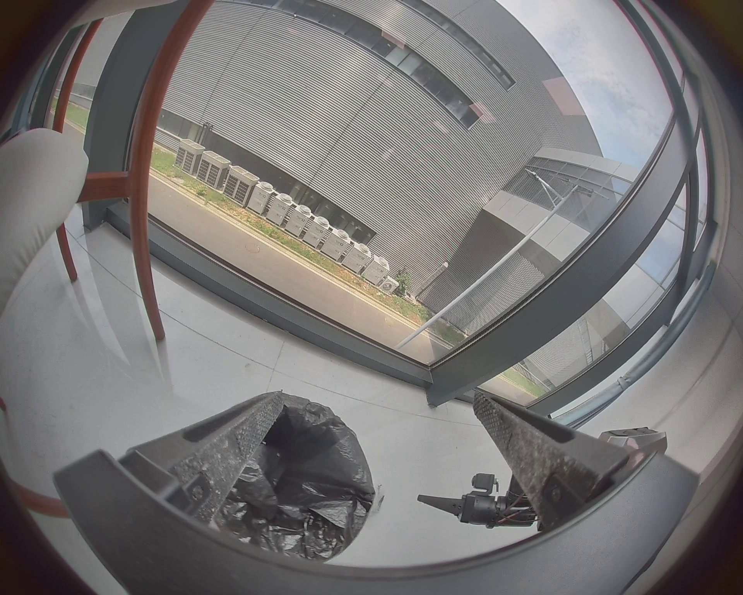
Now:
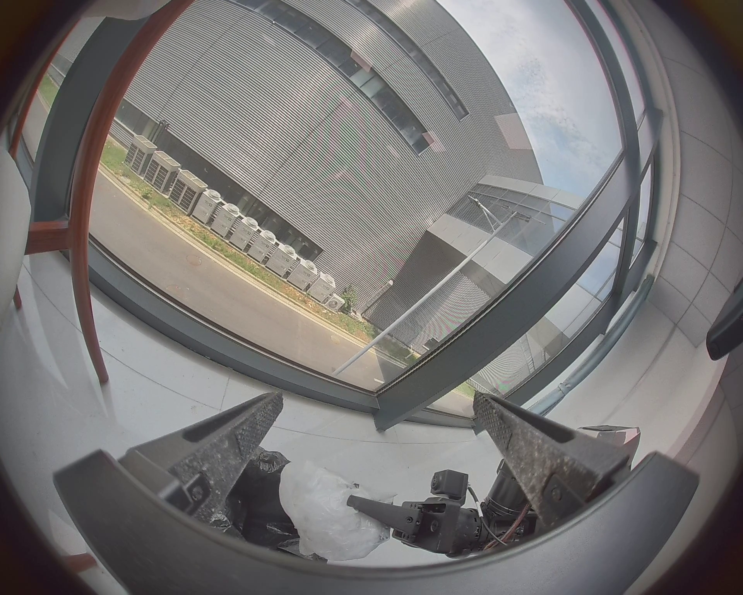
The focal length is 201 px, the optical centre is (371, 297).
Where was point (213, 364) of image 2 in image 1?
[269, 327]
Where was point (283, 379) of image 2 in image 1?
[340, 344]
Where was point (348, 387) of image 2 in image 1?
[402, 358]
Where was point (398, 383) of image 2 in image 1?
[450, 360]
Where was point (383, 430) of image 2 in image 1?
[435, 406]
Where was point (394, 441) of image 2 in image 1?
[445, 418]
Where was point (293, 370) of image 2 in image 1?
[348, 337]
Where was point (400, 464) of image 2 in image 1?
[449, 443]
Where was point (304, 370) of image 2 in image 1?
[358, 338]
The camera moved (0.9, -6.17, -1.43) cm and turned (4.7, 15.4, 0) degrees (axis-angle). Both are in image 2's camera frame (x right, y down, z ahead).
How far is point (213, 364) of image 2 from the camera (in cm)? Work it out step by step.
Same point in image 1: (269, 327)
Lens distortion: too large to triangulate
Depth by eye: about 47.6 cm
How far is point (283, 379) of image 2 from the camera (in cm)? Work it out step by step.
Same point in image 1: (340, 344)
Lens distortion: too large to triangulate
Depth by eye: about 59.3 cm
